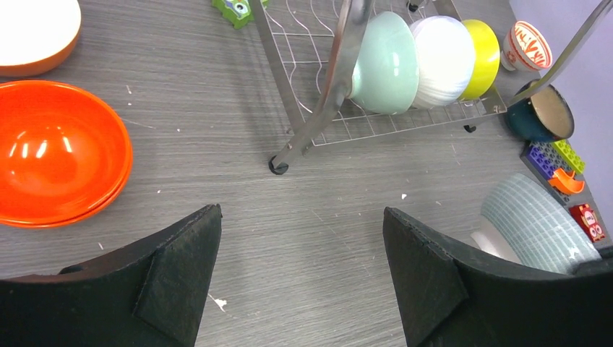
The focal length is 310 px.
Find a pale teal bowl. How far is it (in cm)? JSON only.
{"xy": [386, 71], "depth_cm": 33.2}
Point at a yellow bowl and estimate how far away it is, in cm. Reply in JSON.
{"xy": [481, 32], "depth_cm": 39.5}
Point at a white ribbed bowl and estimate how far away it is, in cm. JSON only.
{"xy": [443, 40], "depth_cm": 35.8}
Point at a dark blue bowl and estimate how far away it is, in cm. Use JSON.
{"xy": [539, 126], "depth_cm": 54.2}
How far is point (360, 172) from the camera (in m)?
0.426
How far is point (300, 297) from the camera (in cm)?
33.9
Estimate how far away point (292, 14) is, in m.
0.468
